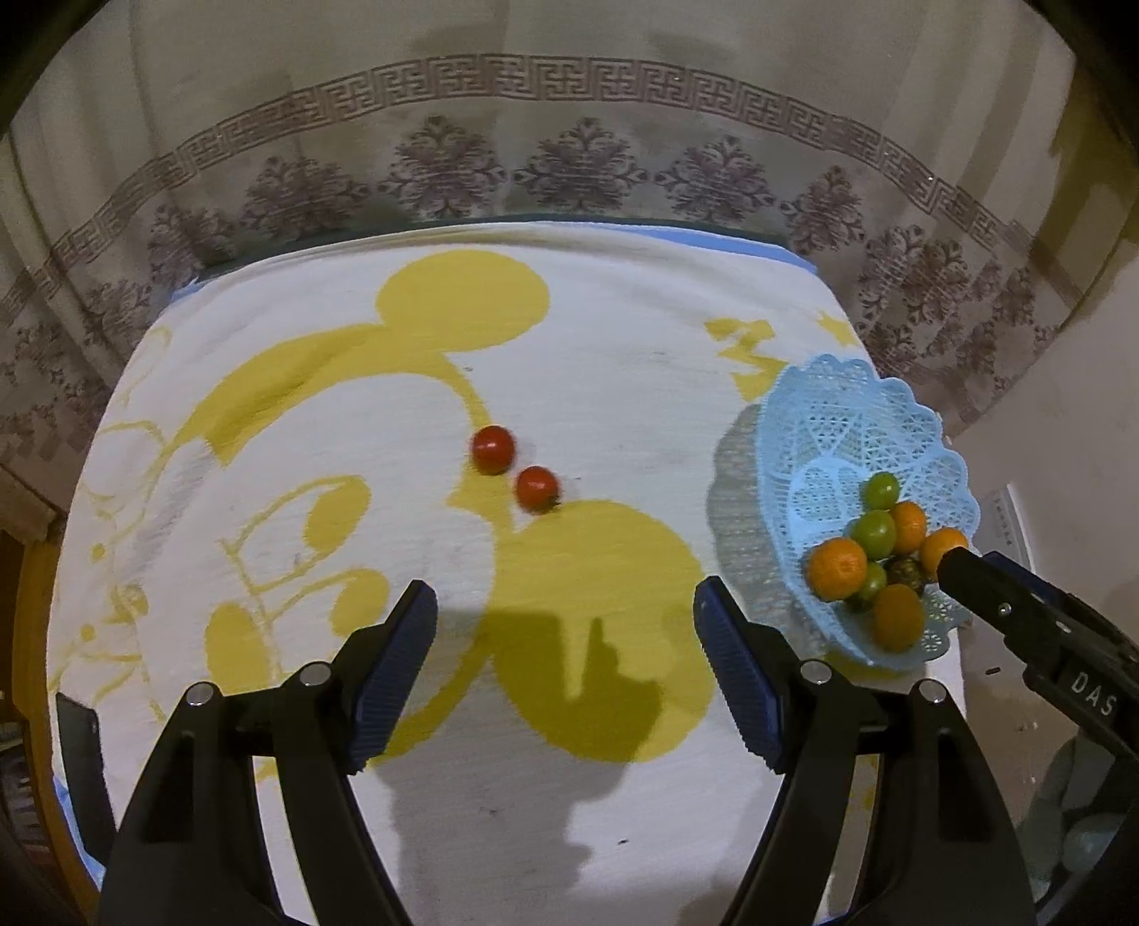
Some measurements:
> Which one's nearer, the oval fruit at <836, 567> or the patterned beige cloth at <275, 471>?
The oval fruit
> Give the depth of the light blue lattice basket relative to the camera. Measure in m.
0.285 meters
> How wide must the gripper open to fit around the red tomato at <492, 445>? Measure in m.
0.027 meters
